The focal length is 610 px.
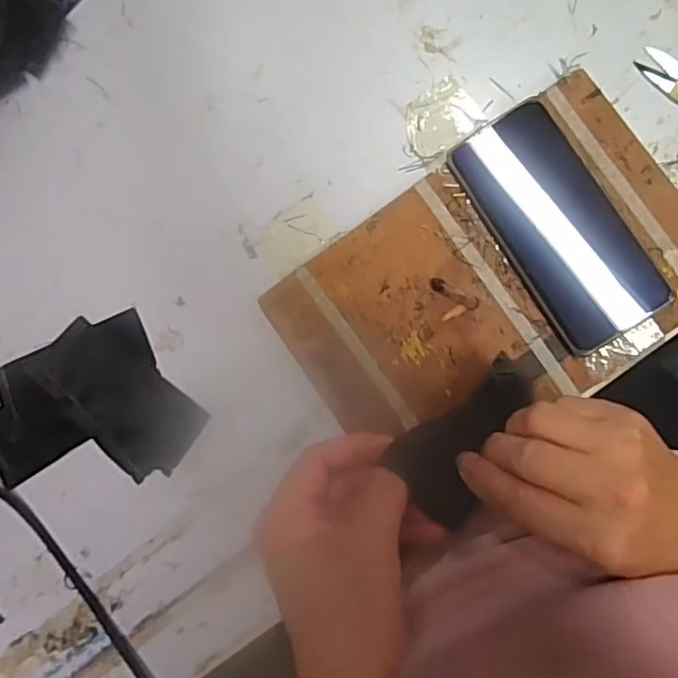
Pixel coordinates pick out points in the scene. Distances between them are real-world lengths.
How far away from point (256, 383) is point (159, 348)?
2.89 inches

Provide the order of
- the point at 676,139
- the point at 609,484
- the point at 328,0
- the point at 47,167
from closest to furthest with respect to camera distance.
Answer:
1. the point at 609,484
2. the point at 676,139
3. the point at 328,0
4. the point at 47,167

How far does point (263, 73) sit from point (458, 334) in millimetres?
237

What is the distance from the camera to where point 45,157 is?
1.562 feet

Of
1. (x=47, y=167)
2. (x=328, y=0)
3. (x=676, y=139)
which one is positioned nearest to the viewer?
(x=676, y=139)

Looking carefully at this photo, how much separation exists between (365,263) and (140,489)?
22.4 cm

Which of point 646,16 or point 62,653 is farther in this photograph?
point 62,653

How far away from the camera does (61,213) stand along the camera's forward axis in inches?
18.77

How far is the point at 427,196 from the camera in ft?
1.309

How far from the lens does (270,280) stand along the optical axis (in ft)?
1.437

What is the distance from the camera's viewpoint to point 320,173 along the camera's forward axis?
43.0 centimetres

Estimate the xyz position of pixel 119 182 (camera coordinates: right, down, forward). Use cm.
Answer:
(-15.9, -11.8, 46.5)

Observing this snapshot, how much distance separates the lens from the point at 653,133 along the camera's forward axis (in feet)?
1.228

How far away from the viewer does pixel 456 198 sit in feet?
1.298

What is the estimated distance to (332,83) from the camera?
425mm

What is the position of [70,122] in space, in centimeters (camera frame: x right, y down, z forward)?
(-19.8, -16.5, 47.2)

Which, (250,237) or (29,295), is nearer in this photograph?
(250,237)

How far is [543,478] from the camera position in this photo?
0.263m

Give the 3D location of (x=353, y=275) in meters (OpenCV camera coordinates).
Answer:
(0.012, -0.045, 0.412)

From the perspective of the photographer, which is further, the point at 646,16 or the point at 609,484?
the point at 646,16

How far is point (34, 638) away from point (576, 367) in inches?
16.50

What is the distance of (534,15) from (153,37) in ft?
0.926

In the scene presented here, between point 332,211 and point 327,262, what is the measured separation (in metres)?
0.039
